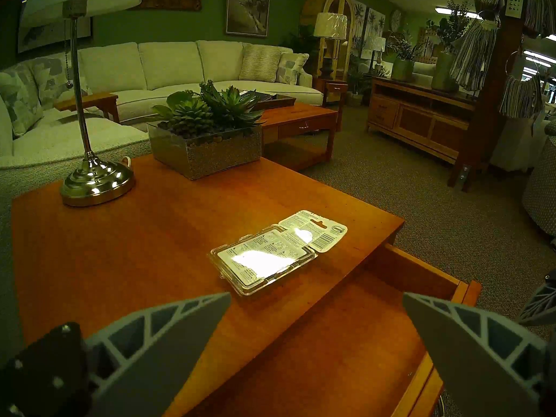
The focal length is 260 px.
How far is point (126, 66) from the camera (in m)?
2.053
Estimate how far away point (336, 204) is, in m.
0.517
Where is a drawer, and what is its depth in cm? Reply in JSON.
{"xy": [382, 109], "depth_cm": 306.4}
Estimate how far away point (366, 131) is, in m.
3.420
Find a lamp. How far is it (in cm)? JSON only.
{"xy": [332, 25], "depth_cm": 262.8}
